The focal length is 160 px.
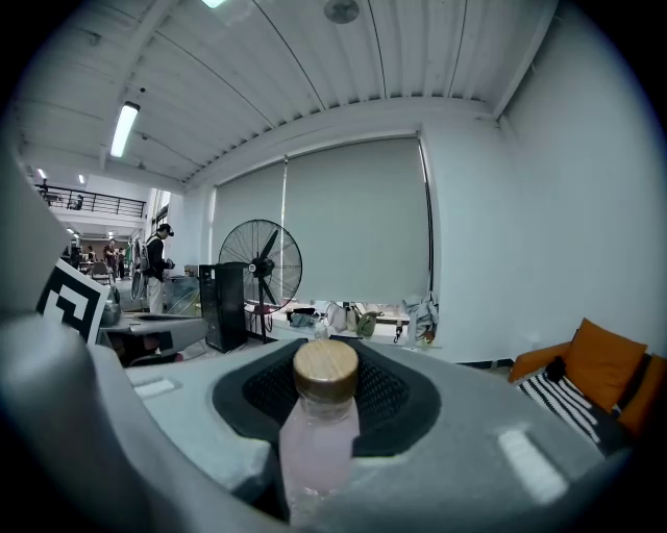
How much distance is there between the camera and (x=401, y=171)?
1.484 meters

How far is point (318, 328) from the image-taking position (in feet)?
3.543

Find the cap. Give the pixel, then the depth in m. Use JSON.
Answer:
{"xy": [326, 367], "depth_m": 0.076}

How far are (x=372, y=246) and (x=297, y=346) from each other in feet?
5.329

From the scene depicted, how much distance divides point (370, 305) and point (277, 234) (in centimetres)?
120.1

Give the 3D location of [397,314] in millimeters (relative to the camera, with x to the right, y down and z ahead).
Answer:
(778, 590, 1721)

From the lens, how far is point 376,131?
145.4 cm

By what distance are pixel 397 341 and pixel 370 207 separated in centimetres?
138.3

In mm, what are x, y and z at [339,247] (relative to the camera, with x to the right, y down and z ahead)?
(89, -194, 1738)

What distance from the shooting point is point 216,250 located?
2.423 metres

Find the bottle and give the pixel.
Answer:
(319, 436)

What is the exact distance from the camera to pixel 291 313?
68.60 inches

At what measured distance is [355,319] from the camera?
1482mm

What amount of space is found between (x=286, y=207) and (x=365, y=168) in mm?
1086

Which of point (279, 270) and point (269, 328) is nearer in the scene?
point (279, 270)

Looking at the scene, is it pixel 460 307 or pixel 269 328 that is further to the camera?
pixel 269 328

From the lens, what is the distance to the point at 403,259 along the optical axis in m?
1.542

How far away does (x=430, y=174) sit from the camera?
1.297m
